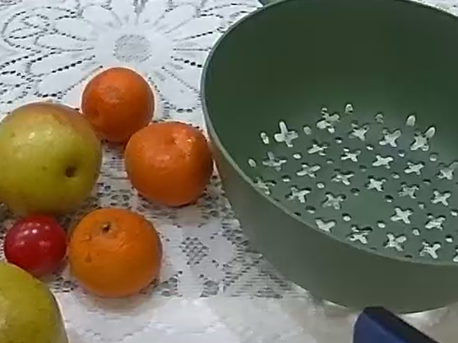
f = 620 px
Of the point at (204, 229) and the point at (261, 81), the point at (261, 81) is higher.
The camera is 26.4cm above the table.
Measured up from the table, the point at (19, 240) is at 2.3cm.
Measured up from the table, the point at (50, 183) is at 3.8cm.
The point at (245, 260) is 0.0cm above the table.
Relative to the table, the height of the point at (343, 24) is 6.5cm.
